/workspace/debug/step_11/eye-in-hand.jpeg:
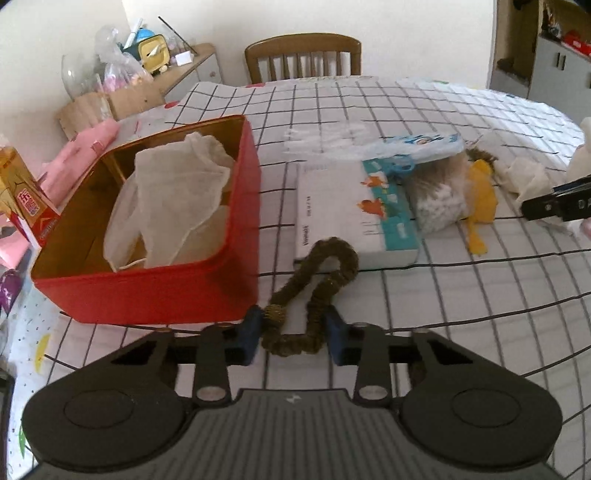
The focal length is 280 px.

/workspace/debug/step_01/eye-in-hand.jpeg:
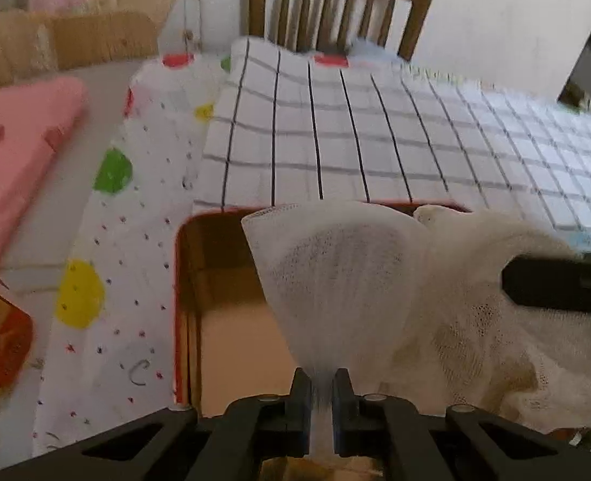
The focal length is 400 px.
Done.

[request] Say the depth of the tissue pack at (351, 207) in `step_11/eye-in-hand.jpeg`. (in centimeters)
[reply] About 20.1 cm from the camera.
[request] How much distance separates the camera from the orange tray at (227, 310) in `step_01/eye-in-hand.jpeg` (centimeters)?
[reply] It's roughly 25.2 cm from the lens.
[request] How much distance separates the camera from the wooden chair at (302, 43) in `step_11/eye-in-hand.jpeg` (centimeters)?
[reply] 84.3 cm from the camera.
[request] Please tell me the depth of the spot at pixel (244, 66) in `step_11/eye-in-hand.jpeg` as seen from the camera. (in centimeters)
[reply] Around 98.7 cm.
